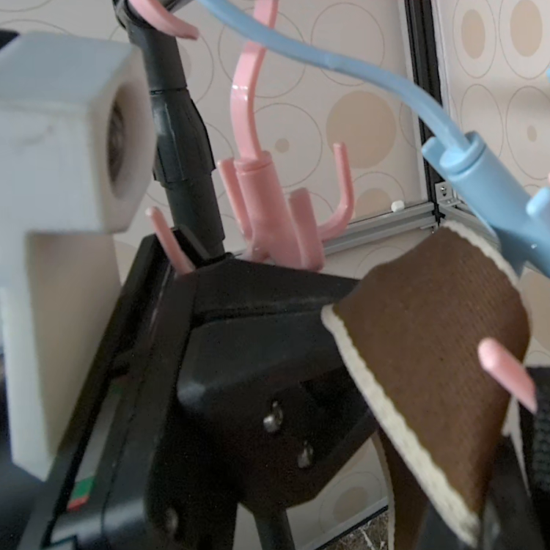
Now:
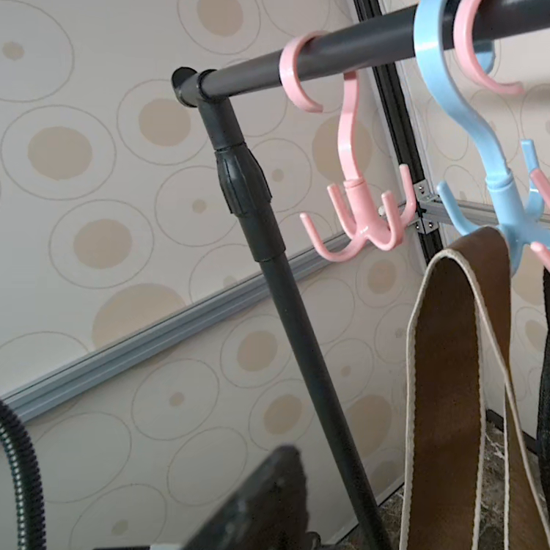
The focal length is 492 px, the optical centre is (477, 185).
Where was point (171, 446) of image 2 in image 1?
hidden
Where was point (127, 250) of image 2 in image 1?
hidden
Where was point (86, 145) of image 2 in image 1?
hidden
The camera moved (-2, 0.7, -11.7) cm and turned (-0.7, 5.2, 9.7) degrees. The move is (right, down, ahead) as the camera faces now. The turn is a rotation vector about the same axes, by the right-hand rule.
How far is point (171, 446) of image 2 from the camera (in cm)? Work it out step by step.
In image 1: hidden, so can't triangulate
Estimated depth ~ 67.5 cm
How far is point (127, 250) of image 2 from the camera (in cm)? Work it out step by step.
In image 1: hidden, so can't triangulate
Estimated depth ~ 62.6 cm
